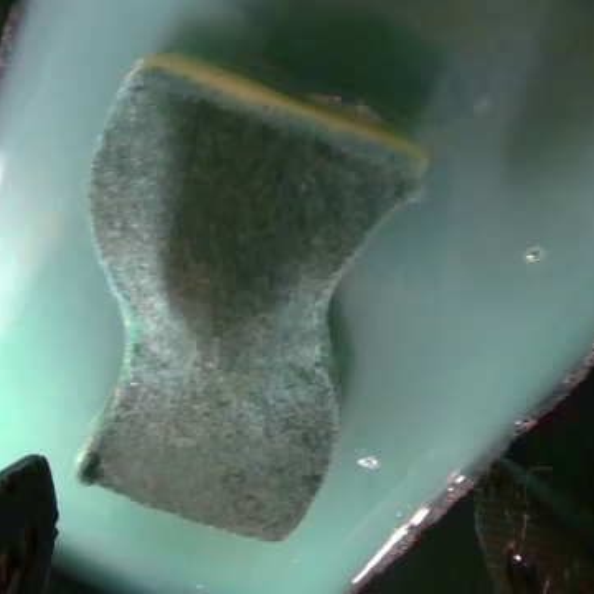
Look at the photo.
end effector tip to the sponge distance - 5.3 centimeters
